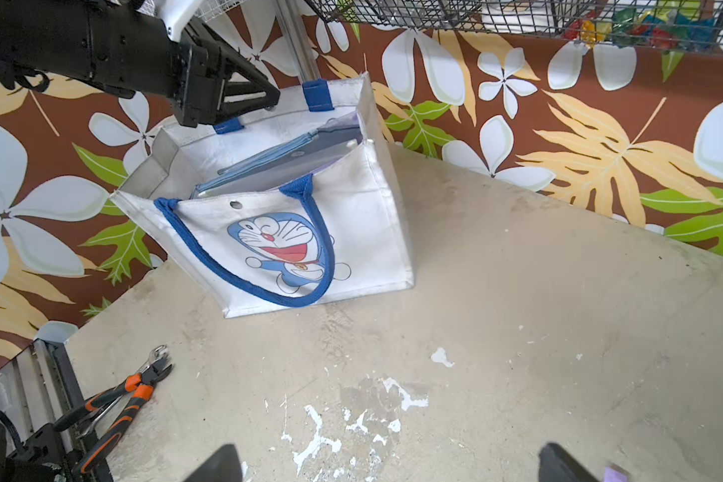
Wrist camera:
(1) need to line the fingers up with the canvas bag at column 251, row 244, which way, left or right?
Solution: left
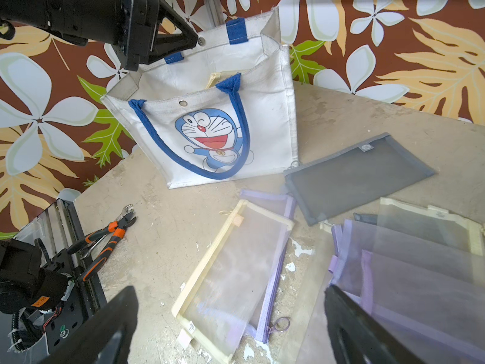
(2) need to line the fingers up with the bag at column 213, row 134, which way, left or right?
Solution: left
